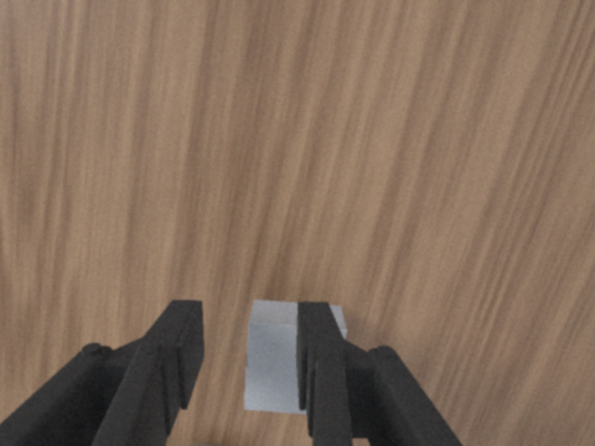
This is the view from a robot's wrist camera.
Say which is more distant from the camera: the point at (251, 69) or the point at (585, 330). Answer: the point at (585, 330)
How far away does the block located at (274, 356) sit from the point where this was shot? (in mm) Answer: 150 millimetres
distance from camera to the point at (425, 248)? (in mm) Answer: 161 millimetres
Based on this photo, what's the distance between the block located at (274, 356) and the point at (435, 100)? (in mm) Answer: 119 millimetres
